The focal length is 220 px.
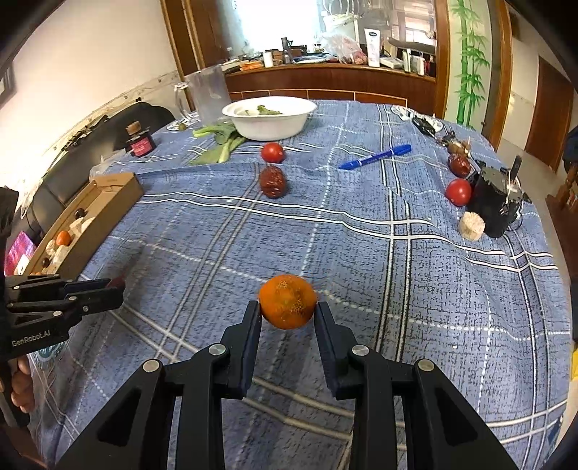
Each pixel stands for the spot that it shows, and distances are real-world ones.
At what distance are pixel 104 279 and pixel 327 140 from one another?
13.19 inches

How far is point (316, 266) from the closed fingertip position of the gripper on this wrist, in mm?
51

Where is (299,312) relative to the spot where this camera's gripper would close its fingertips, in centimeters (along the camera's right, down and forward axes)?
(0.6, -0.4, -1.8)

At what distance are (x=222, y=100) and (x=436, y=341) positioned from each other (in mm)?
503

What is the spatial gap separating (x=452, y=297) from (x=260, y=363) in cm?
14.4

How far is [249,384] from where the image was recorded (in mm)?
70

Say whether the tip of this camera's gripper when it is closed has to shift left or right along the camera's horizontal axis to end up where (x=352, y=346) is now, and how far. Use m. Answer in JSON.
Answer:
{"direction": "right", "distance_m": 0.025}

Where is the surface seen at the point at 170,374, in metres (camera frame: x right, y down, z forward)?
(-0.043, 0.046, 0.064)

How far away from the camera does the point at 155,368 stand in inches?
2.37

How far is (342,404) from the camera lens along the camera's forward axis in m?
0.103

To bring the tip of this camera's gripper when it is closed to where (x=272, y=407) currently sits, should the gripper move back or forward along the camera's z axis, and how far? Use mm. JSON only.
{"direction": "back", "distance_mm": 22}

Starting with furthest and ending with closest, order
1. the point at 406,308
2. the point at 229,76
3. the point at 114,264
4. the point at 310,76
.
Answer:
the point at 229,76
the point at 310,76
the point at 114,264
the point at 406,308

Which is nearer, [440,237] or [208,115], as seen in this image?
[440,237]

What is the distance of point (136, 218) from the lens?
25.4cm

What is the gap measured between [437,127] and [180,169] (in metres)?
0.479

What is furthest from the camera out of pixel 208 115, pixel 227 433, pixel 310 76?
pixel 310 76

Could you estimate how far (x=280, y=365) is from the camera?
0.125 metres

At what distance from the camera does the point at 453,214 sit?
0.585 feet

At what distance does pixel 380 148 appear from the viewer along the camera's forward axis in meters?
0.274

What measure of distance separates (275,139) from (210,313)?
0.271 meters

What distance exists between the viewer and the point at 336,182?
228 mm

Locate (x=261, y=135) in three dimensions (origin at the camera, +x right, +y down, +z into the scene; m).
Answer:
(-0.037, -0.173, 0.305)

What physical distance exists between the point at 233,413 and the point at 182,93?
179.2cm

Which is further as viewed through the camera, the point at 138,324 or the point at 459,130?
the point at 459,130

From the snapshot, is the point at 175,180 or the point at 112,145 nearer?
the point at 175,180

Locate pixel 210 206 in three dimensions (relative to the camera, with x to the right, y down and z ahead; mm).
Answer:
(-84, -49, 237)

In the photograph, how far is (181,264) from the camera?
0.190m
